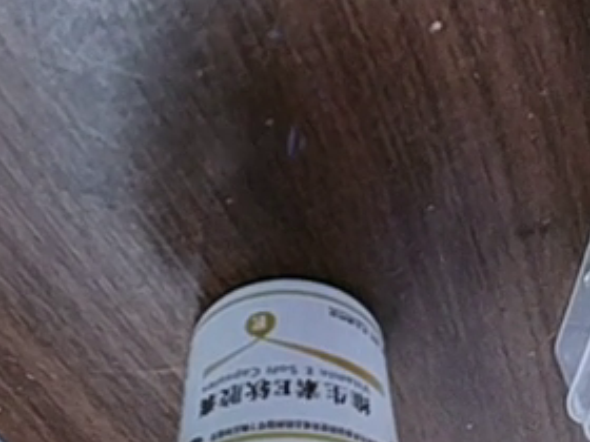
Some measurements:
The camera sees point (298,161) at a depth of 107 mm.
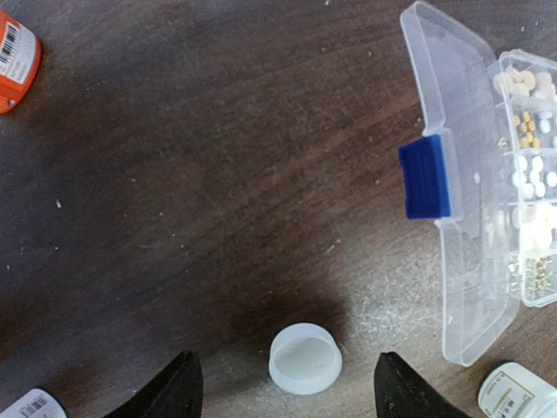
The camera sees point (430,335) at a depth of 119 mm.
